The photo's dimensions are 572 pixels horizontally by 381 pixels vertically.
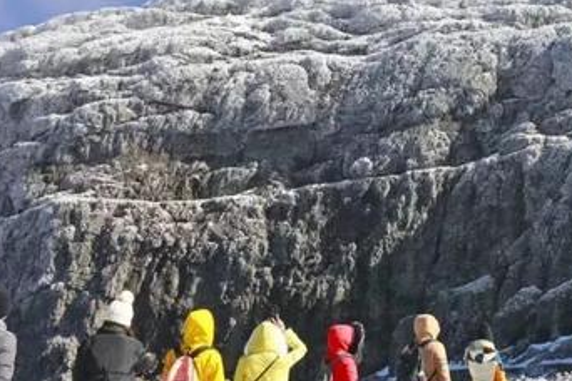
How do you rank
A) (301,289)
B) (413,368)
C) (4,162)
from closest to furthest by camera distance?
(413,368)
(301,289)
(4,162)

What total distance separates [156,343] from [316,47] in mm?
25058

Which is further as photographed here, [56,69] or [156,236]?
[56,69]

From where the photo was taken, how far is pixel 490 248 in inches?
2195

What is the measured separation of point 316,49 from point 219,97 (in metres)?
9.42

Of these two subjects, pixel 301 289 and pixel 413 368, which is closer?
pixel 413 368

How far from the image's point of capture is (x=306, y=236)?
60103 millimetres

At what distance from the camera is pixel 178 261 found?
200 feet

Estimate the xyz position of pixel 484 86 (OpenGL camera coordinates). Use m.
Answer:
(11.90, 6.31, -62.45)

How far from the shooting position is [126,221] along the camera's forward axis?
6191cm

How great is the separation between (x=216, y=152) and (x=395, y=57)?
12788 mm

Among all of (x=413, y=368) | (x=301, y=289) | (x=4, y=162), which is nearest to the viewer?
(x=413, y=368)

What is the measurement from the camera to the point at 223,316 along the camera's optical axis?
195 feet

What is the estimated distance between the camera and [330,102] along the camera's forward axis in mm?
65839

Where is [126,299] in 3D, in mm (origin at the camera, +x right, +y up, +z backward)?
(-1561, -1080, -10587)

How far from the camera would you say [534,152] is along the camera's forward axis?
183 ft

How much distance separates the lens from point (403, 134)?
61.9 m

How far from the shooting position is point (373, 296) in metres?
58.5

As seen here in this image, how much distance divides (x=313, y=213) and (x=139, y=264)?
10.3m

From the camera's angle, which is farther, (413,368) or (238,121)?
(238,121)

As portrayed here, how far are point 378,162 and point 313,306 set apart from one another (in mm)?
9480

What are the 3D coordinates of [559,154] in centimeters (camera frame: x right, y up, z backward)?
(1449, 192, -5467)

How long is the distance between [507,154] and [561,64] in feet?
25.2
